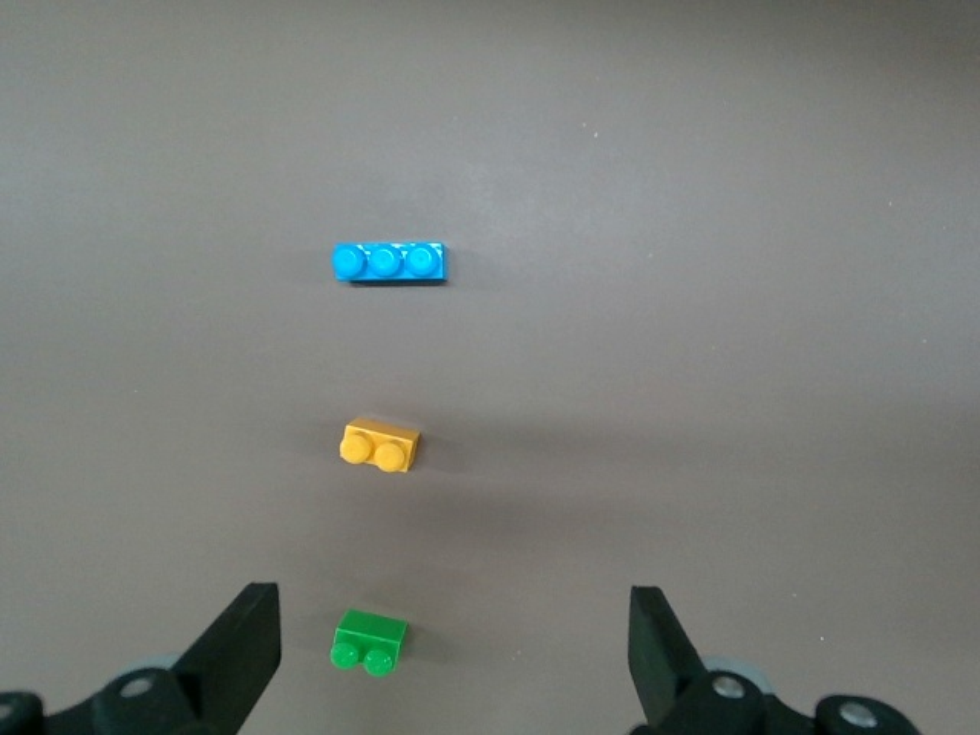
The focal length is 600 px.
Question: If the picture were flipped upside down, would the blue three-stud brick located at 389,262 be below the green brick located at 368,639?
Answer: yes

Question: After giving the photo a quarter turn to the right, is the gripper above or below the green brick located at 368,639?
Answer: below

